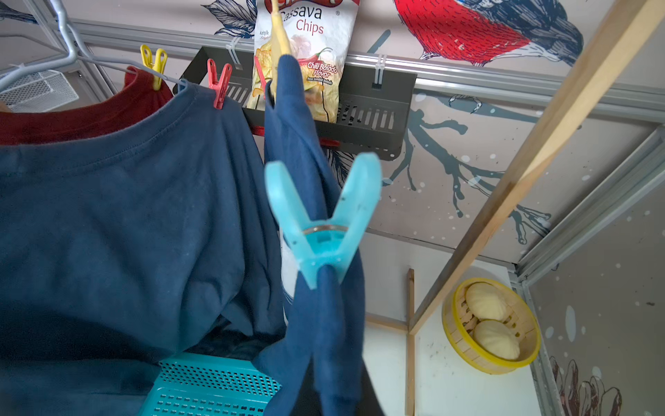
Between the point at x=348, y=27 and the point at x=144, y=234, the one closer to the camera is the point at x=144, y=234.
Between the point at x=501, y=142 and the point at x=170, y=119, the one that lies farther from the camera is the point at x=501, y=142.
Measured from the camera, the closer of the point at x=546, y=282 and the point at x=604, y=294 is the point at x=604, y=294.
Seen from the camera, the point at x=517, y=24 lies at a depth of 35 centimeters.
